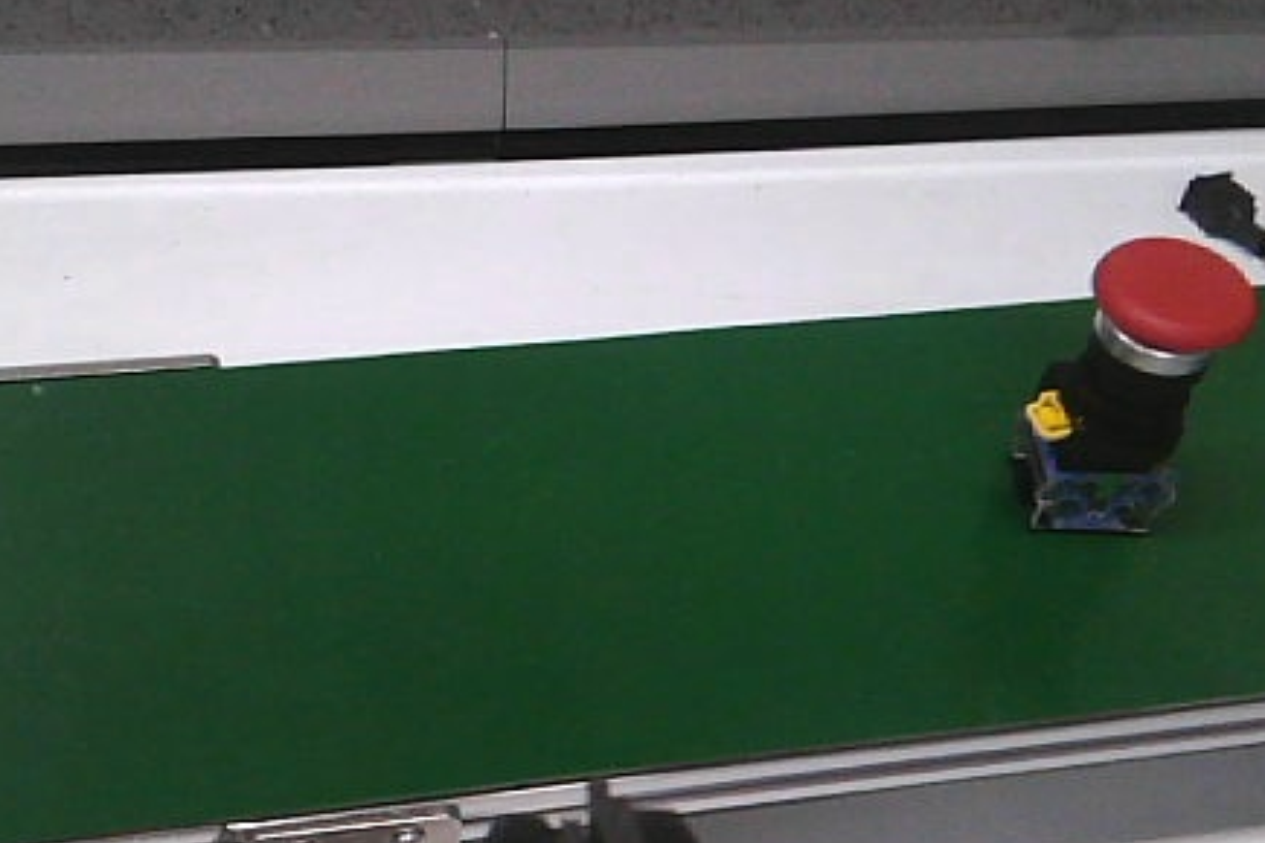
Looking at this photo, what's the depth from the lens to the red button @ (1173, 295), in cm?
34 cm
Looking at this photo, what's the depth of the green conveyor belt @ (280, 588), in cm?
36 cm
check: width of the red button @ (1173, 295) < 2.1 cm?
no
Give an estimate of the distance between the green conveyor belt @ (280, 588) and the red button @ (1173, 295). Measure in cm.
23 cm
